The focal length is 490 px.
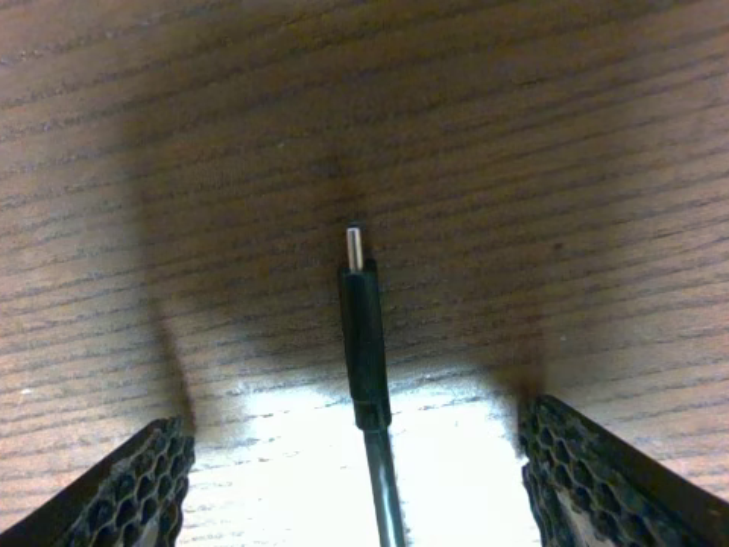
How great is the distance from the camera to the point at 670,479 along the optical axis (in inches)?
2.47

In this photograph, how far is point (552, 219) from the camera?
0.281 ft

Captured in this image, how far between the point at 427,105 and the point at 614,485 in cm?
6.2

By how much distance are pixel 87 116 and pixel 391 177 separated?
0.05 metres

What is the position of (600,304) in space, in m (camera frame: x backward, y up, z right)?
(-0.090, -0.006, 0.042)

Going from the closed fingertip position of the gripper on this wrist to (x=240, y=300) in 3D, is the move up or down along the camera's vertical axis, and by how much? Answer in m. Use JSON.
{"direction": "up", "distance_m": 0.029}

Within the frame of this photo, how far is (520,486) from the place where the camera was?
8.4cm

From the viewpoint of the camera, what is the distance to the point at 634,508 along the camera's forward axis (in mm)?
64

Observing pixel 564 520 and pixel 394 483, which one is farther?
pixel 394 483

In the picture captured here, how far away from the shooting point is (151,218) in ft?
0.28

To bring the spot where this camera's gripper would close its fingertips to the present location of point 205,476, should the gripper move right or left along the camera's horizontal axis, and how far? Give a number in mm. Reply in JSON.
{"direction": "left", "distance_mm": 28}

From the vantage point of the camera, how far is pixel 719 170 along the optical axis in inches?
3.28

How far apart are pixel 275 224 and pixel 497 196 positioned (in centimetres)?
3.8

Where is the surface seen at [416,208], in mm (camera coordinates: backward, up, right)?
(-85, 11, 9)

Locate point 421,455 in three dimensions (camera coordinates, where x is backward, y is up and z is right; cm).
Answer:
(-10.0, -3.6, 1.1)

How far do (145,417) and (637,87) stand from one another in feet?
0.35

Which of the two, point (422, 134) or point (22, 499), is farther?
point (22, 499)

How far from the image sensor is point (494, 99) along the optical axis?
0.08 m

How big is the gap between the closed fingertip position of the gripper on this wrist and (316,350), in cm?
2.0

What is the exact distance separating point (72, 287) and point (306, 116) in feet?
0.18

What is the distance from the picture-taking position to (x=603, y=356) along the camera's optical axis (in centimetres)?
9.3

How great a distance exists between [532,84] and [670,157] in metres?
0.03

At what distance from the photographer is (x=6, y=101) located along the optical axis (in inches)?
3.11

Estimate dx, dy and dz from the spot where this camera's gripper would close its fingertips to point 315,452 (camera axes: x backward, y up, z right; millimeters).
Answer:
(-5, -2, -5)
